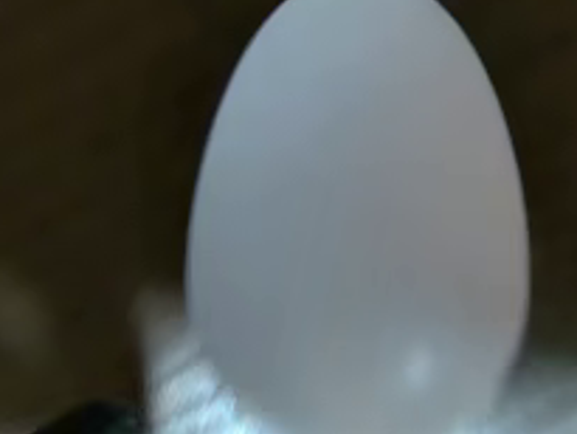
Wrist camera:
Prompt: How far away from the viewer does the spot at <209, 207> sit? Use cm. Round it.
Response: 10 centimetres

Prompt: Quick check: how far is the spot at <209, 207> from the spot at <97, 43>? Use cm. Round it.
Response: 2 centimetres

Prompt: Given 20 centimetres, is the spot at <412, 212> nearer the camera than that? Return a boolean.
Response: true

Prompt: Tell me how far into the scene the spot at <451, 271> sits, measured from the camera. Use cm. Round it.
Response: 10 centimetres

